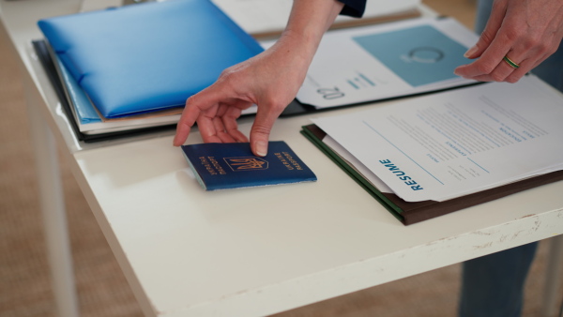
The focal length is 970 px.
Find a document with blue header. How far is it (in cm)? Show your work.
Pixel: (386, 63)
Edge pixels: (299, 89), (476, 40)
Size in the image = sqrt((476 - 299)^2 + (89 - 40)^2) = 184 px
Real size ≈ 24.8 cm
Distance from the camera = focal length * real size / size in the image = 970 * 24.8 / 184 = 130.7 cm
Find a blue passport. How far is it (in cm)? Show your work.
Pixel: (245, 165)
Edge pixels: (188, 161), (311, 171)
Size in the image = sqrt((311 - 188)^2 + (171 - 161)^2) = 123 px
Real size ≈ 13.6 cm
Distance from the camera = focal length * real size / size in the image = 970 * 13.6 / 123 = 107.3 cm
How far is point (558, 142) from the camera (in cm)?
110.6
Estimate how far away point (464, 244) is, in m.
0.984
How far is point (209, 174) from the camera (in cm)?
103.6
